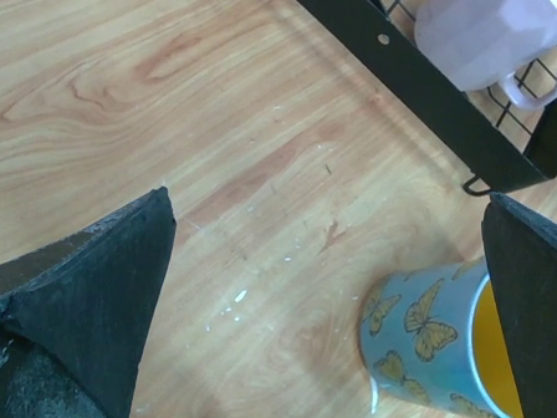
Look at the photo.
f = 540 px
Q: To drag a cursor across this photo from the butterfly-print mug @ column 430, row 332 to the handle @ column 526, row 102, which way would you move the mouse, right or left?
A: Right.
Q: Which of the butterfly-print mug @ column 430, row 332 or the handle @ column 526, row 102 could the wrist camera touch with a longer straight move?
A: The handle.
Q: Moving straight at a fixed speed, which of the handle @ column 526, row 102 or the butterfly-print mug @ column 430, row 332 would take the camera fewer seconds to touch?
A: The butterfly-print mug.
Q: If the next step is grabbing the handle @ column 526, row 102, which way, left or right in the camera image, should the gripper head?
A: Right.
